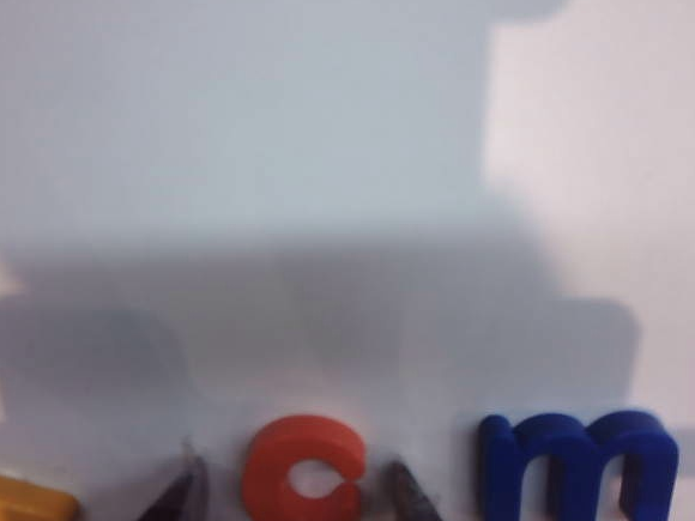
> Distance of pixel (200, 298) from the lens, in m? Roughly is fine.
0.09 m
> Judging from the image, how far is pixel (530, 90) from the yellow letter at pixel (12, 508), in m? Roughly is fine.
0.11 m
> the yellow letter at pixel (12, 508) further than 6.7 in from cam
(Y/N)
N
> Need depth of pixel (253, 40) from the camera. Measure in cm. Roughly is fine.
8 cm
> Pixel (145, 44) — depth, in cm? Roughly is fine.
8 cm
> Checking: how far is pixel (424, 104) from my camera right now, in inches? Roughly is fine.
3 in
